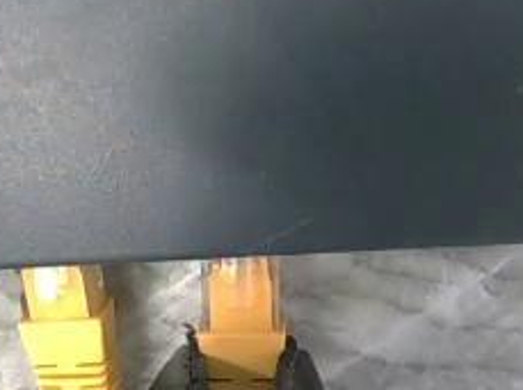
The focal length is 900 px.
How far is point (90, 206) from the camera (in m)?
0.118
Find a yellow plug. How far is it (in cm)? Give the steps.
Location: (67, 329)
Edges: (30, 361), (115, 354)
Span in pixels = sqrt((115 - 30)^2 + (361 - 354)^2) = 85 px
Actual span ≈ 1.3 cm
Depth = focal length * actual span / span in pixels = 900 * 1.3 / 85 = 13.8 cm
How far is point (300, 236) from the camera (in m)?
0.118
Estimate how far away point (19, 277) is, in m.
0.153
